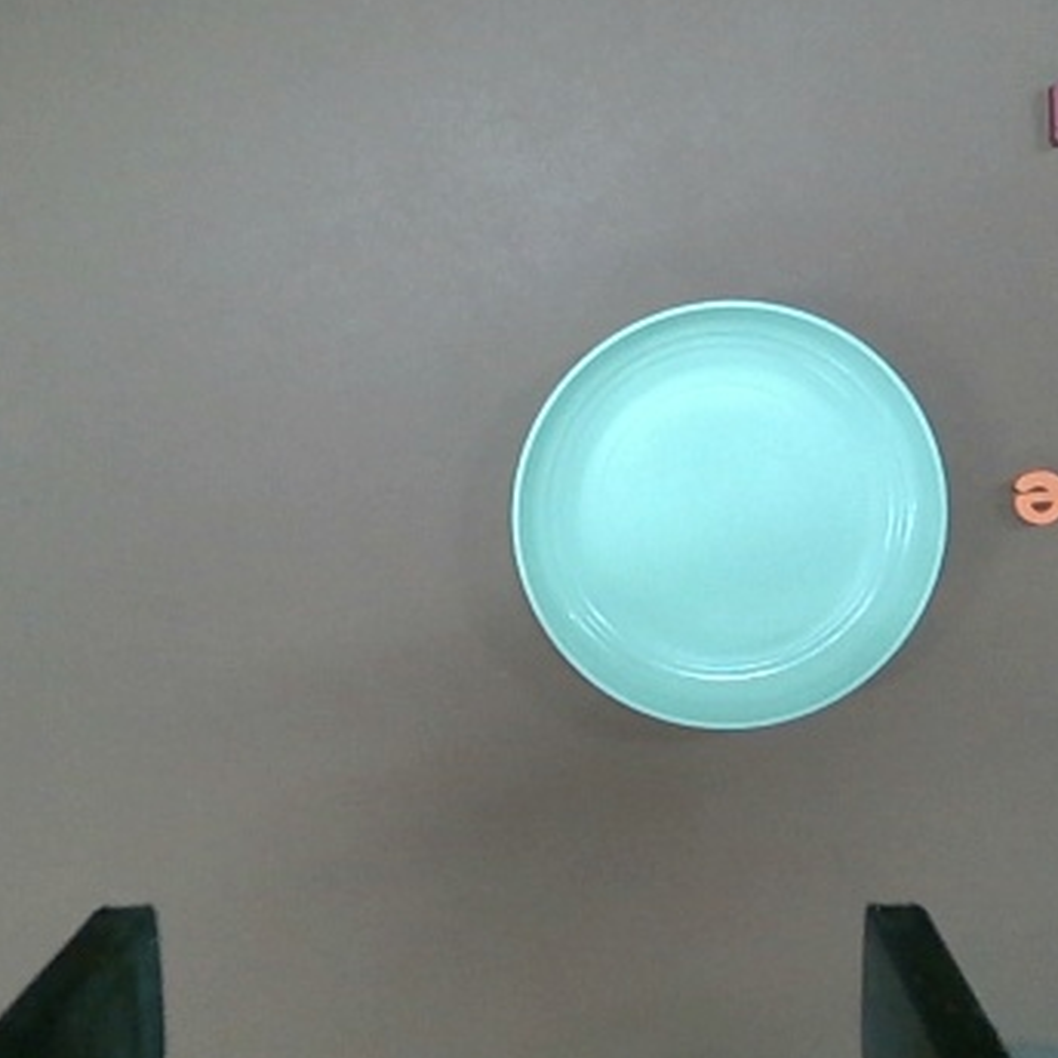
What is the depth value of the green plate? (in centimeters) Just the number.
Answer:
56.3
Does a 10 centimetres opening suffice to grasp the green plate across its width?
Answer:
No.
